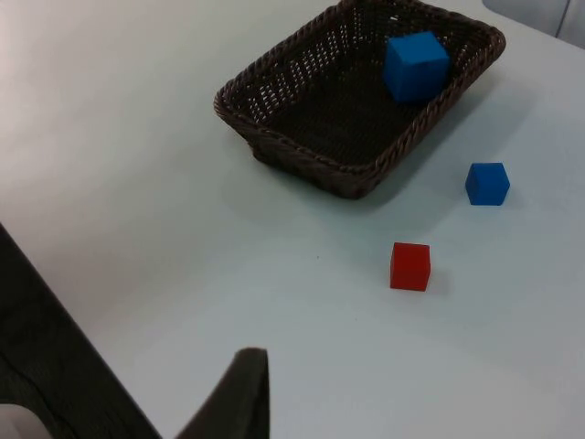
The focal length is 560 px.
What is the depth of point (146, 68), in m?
0.701
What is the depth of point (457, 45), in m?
0.635
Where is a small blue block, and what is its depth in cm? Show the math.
Position in the image: (488, 183)
Endpoints: (465, 184), (509, 184)
Size in the image = 509 - 465 = 44 px
Real size ~ 4.1 cm
Depth = focal length * real size / size in the image = 560 * 4.1 / 44 = 52.2 cm
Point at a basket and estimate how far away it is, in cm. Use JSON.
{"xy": [315, 113], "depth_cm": 61.2}
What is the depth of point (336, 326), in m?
0.447
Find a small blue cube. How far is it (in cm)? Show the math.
Position in the image: (417, 59)
Endpoints: (410, 35), (422, 101)
Size in the image = sqrt((422 - 410)**2 + (101 - 35)**2) = 67 px
Real size ~ 7.0 cm
Depth = focal length * real size / size in the image = 560 * 7.0 / 67 = 58.5 cm
